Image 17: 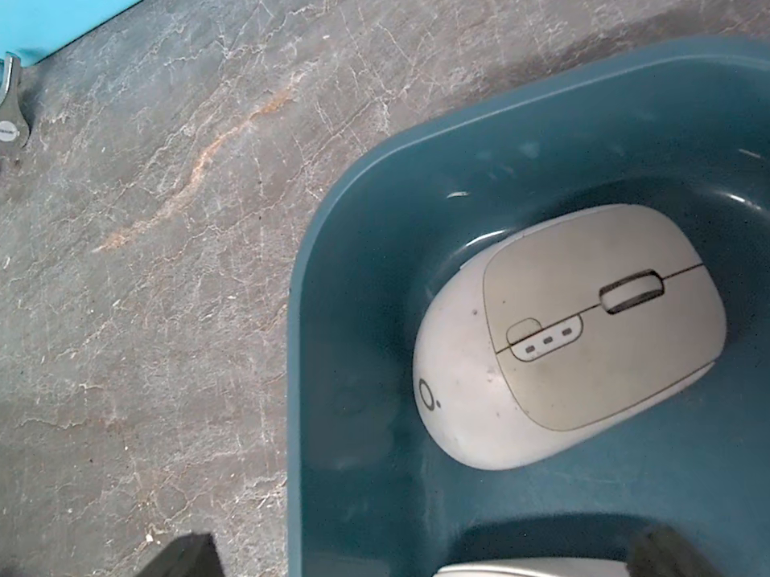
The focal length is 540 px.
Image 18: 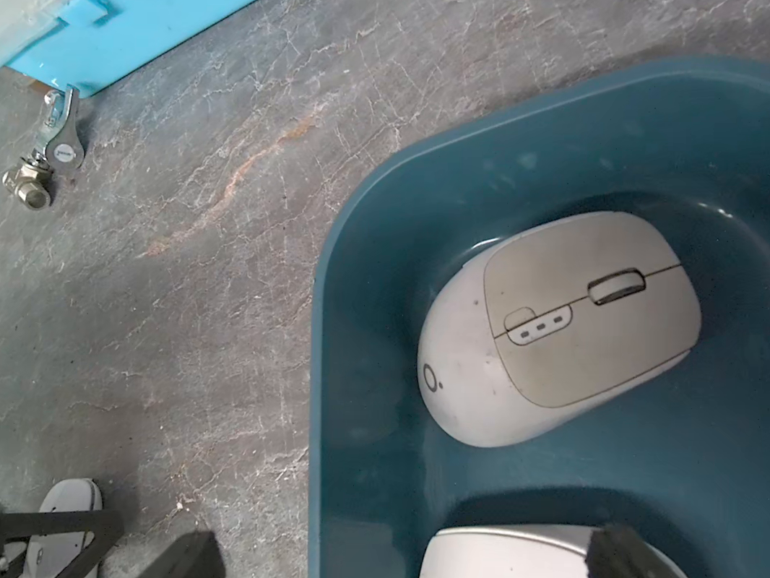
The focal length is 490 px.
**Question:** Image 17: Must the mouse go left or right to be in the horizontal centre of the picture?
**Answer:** Left.

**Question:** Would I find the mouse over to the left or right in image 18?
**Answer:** Right.

